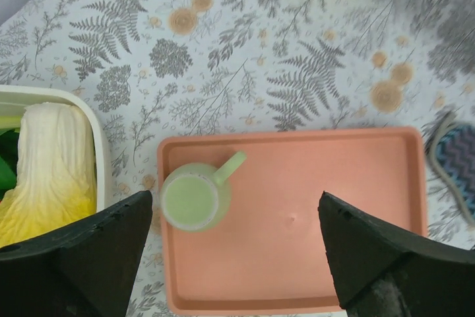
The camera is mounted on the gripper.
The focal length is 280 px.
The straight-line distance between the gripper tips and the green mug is 0.136 metres.
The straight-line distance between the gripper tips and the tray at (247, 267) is 0.259 metres.
